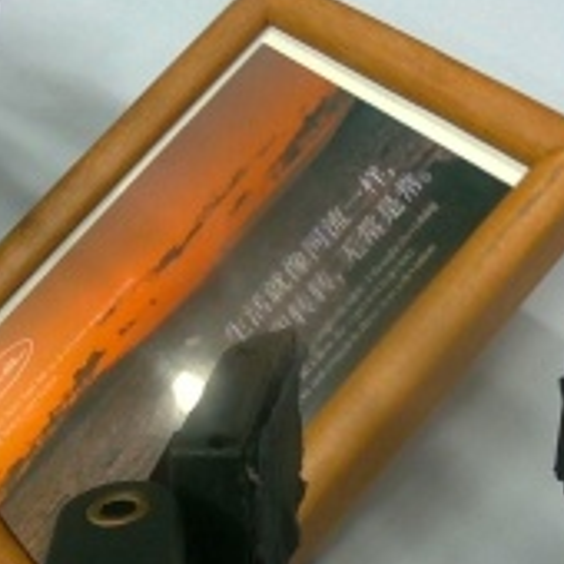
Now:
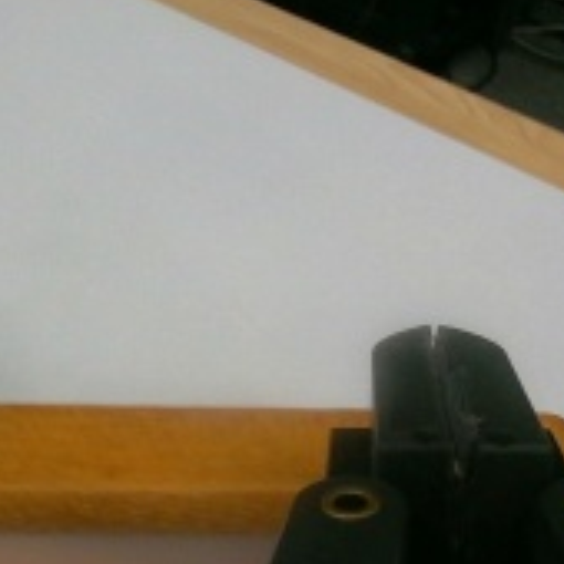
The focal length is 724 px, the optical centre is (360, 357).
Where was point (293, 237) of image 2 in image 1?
[549, 95]
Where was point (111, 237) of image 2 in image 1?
hidden
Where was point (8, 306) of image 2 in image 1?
hidden
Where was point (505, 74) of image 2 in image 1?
out of view
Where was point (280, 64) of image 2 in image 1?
out of view
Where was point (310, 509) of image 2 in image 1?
on the gripper
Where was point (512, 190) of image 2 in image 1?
out of view
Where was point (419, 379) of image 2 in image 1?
on the gripper
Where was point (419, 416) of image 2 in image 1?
on the gripper
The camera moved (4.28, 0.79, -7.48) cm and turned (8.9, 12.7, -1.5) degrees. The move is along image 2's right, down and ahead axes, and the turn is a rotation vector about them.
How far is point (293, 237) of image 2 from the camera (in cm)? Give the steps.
Match in image 1: (549, 95)
Lens distortion: small
Without the rotation = (549, 95) rotated by (-8.9, -12.7, 1.5) degrees = (385, 225)
Parallax in x = 385 − 293 = 92 px
Pixels from centre = 385 − 360 = 25 px
Depth = (focal length × move right − pixels from centre × move ahead) / parallax = (724 × 4.28 − 25 × (-7.48)) / 92 = (3098.72 − (-187)) / 92 = 3285.72 / 92 = 35.7 cm
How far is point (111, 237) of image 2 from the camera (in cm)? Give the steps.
Match in image 1: hidden, so can't triangulate
Depth by eye ≈ 34.1 cm
